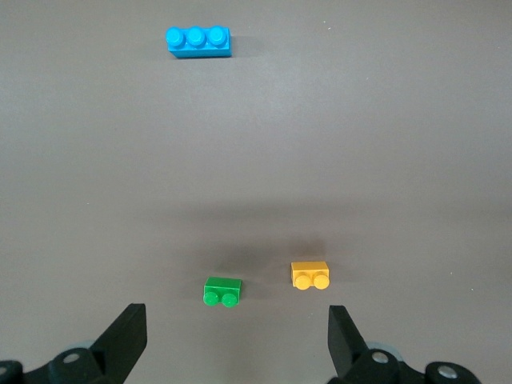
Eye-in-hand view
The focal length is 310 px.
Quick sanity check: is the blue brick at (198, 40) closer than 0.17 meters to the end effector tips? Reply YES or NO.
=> NO
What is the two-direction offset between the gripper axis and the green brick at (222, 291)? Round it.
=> 0.05 meters left and 0.14 meters down
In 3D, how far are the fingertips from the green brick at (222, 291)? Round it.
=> 0.39 meters
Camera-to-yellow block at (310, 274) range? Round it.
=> 0.53 meters
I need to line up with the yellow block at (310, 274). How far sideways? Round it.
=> 0.10 meters right
